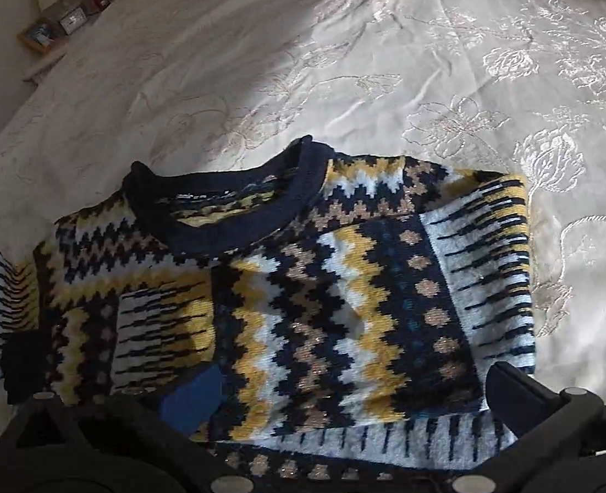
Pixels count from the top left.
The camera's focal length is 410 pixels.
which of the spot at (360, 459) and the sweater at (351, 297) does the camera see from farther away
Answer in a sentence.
Of the spot at (360, 459) and the sweater at (351, 297), the one sitting further away is the sweater at (351, 297).

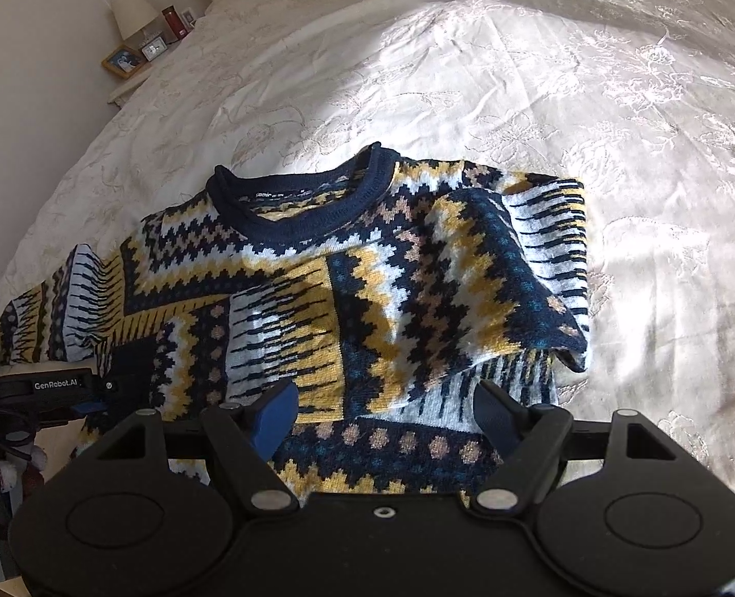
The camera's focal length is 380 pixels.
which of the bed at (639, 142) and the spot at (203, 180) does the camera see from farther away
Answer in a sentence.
Of the bed at (639, 142) and the spot at (203, 180), the one sitting further away is the spot at (203, 180).

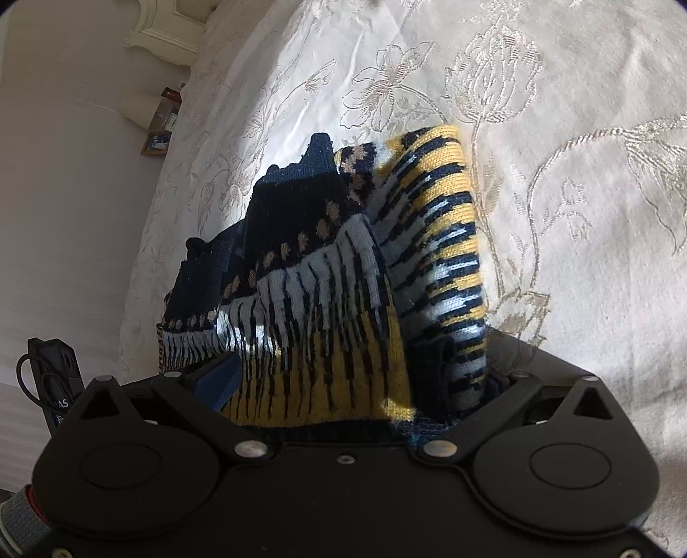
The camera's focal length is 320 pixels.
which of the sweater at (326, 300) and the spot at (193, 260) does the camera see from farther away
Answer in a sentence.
Of the sweater at (326, 300) and the spot at (193, 260), the one sitting further away is the spot at (193, 260).

